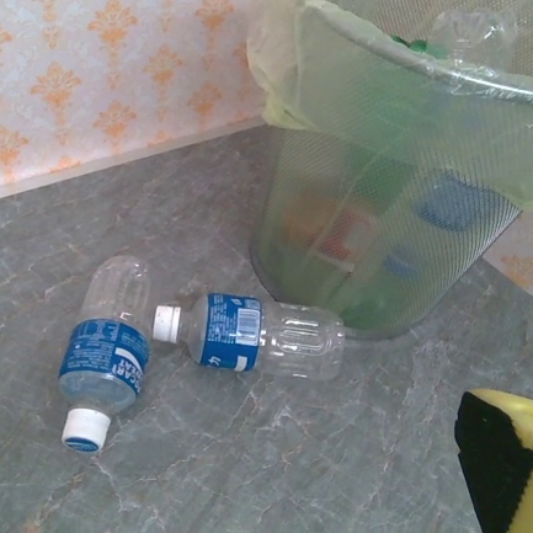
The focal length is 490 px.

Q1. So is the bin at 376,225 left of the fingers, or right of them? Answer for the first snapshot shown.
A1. Right.

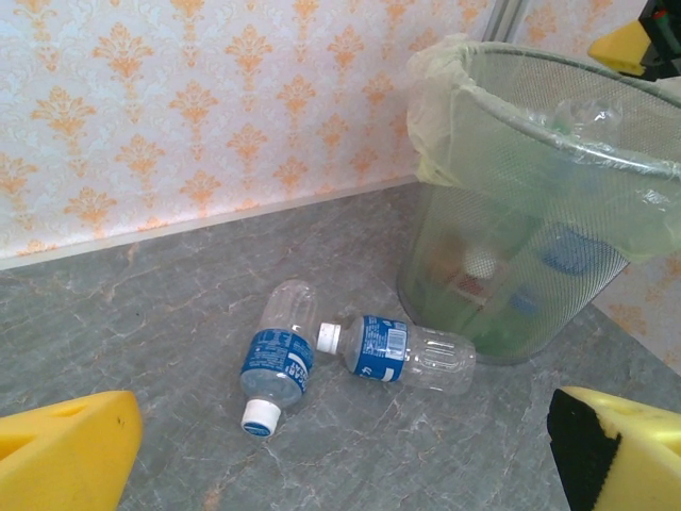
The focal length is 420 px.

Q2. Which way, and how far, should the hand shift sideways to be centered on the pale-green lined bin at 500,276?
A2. Right by 15.5 centimetres.

